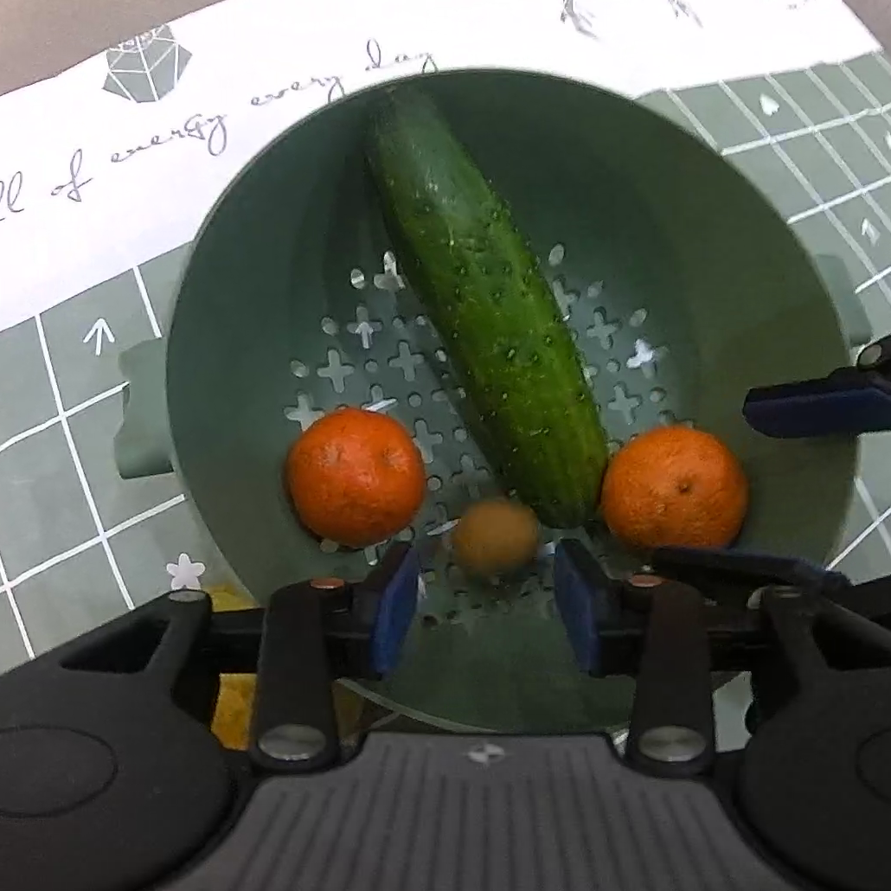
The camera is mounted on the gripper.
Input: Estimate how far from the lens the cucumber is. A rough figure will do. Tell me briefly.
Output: The depth is 18 cm.
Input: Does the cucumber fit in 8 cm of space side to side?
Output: yes
